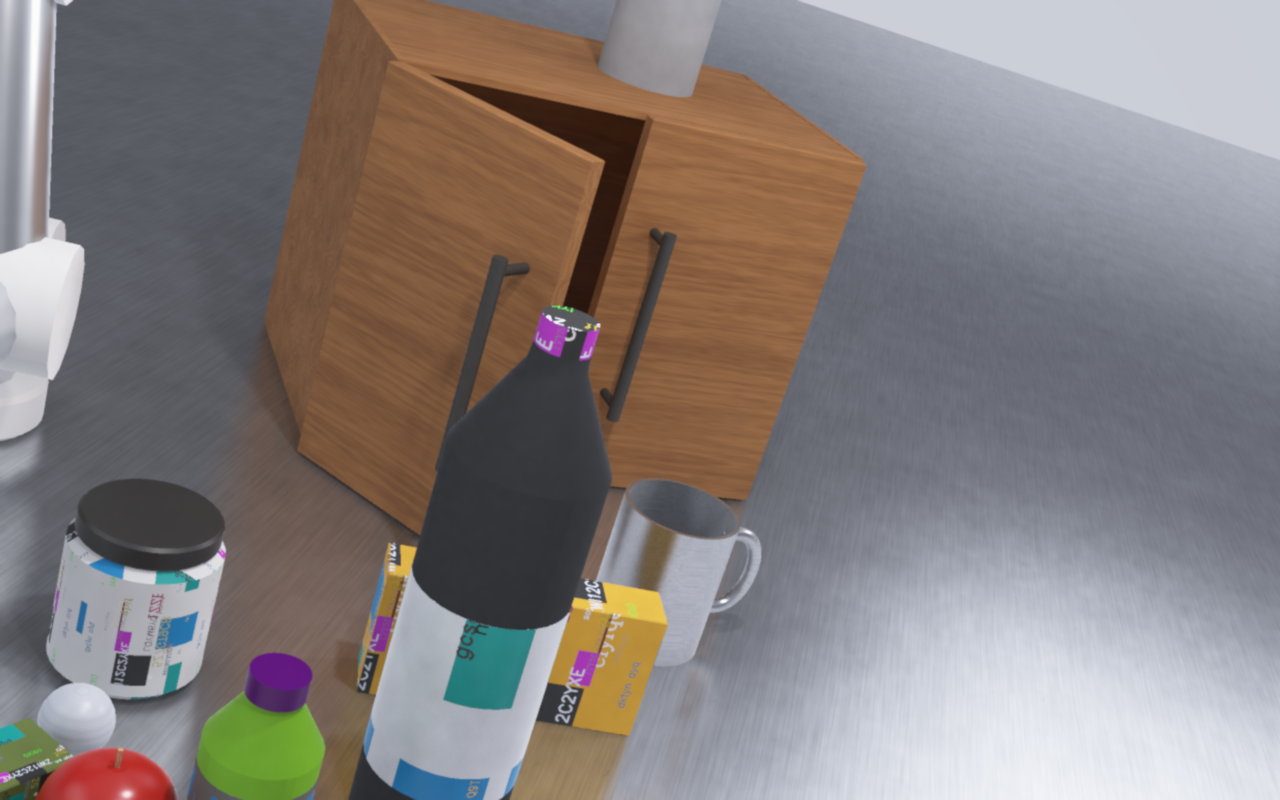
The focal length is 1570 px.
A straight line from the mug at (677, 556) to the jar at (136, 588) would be 368 millimeters long.
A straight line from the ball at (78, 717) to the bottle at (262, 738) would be 152 millimeters long.
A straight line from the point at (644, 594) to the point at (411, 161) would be 359 millimeters long.
